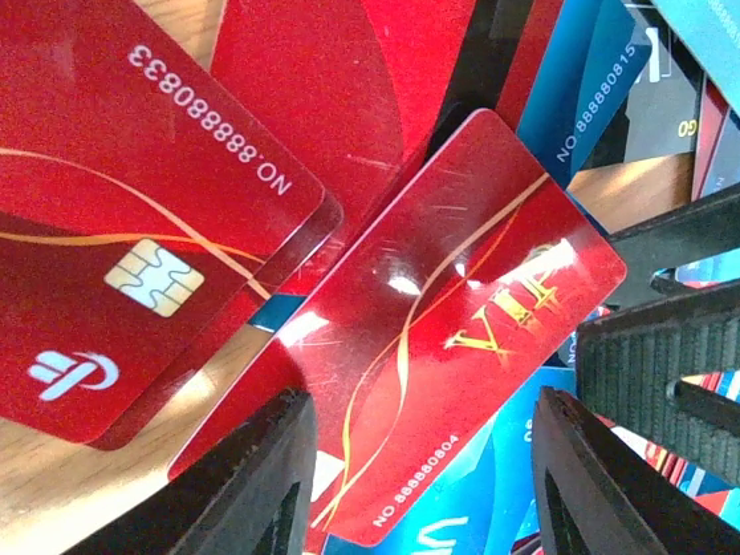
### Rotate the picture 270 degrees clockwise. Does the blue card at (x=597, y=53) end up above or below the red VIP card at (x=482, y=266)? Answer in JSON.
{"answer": "above"}

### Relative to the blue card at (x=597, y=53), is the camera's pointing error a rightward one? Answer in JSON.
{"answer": "no"}

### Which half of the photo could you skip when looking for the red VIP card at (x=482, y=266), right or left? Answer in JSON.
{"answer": "left"}

